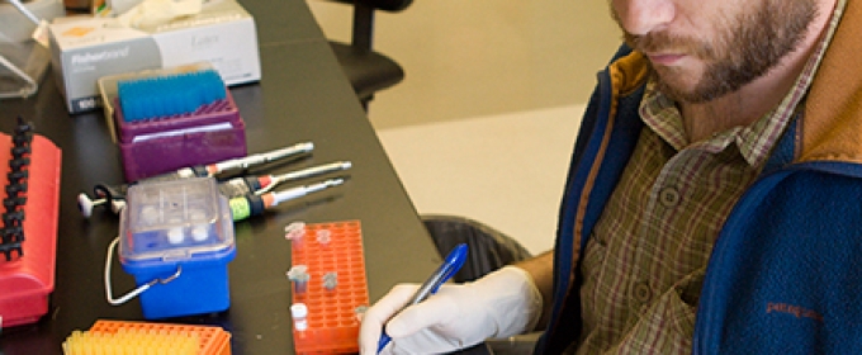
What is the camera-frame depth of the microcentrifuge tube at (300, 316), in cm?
147.4
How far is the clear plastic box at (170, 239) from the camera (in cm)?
148.8
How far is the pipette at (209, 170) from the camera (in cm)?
170.6
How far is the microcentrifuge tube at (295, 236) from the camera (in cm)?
160.5
